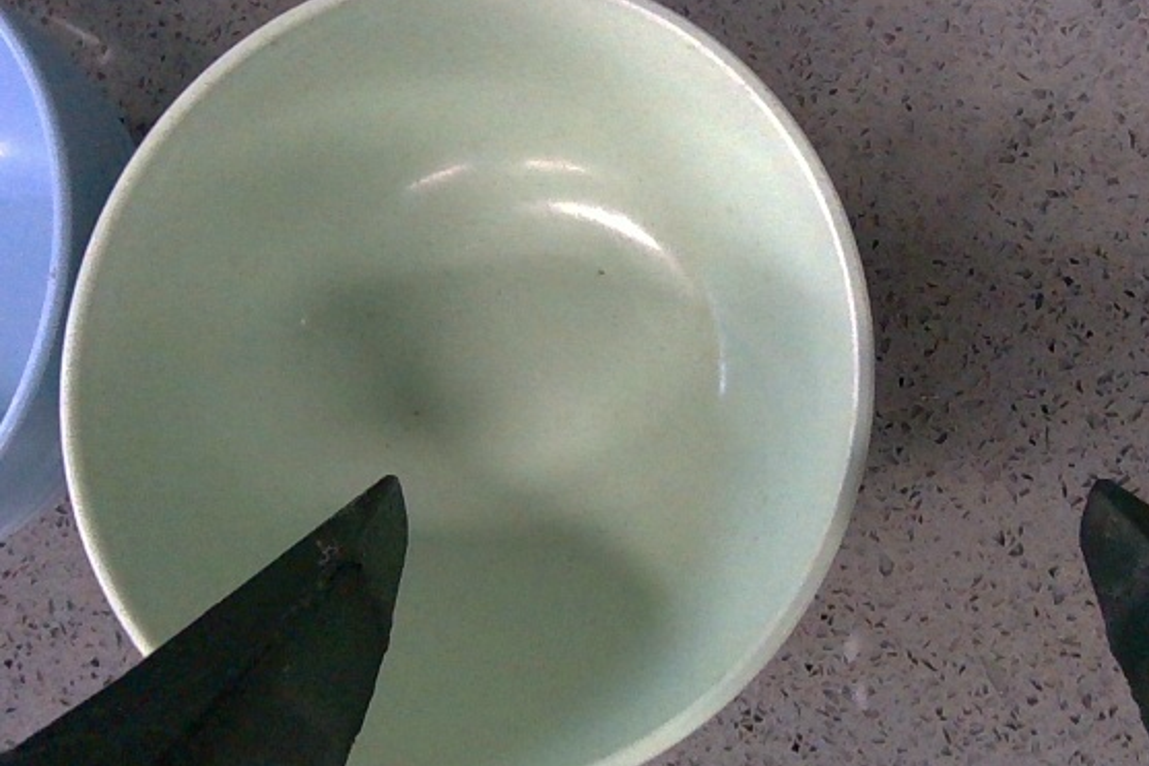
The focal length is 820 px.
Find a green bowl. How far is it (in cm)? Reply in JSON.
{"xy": [479, 234], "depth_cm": 18.5}
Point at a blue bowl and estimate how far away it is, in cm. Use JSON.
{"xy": [67, 149], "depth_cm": 14.3}
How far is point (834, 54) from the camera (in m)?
0.185
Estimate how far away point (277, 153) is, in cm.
15.4
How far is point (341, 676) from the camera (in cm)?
8.3
